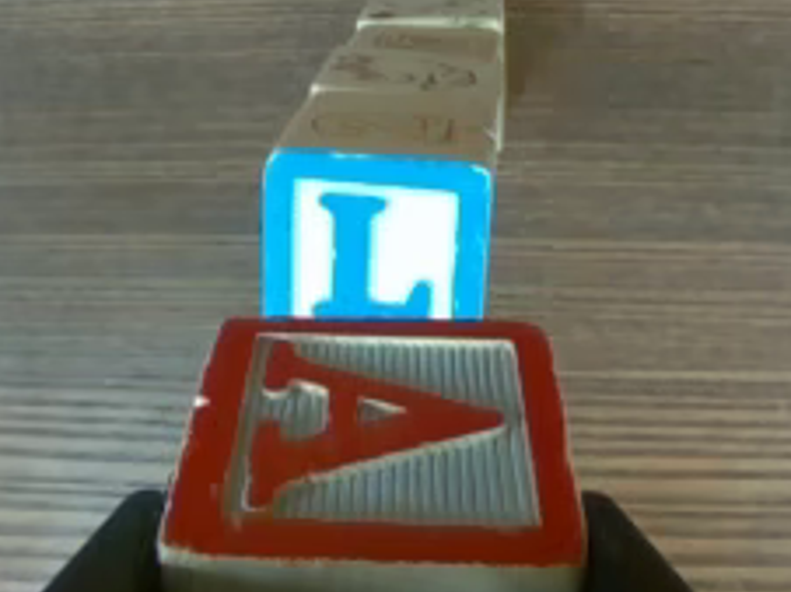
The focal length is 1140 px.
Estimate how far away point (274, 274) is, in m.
0.159
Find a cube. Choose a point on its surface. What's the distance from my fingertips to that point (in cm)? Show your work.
Where the fingertips would meet: at (371, 547), depth ≈ 9.5 cm
Cube: at (372, 534), depth ≈ 8.2 cm
Forward = object depth - fingertip depth = 8.2 - 9.5 = -1.3 cm
Right of the fingertips ≈ 0.0 cm
Down from the fingertips ≈ -0.6 cm
Total distance = √(forward² + right² + down²) = √((-1.3)² + 0.0² + (-0.6)²) = 1.4 cm
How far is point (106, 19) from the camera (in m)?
0.280
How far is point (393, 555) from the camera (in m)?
0.080
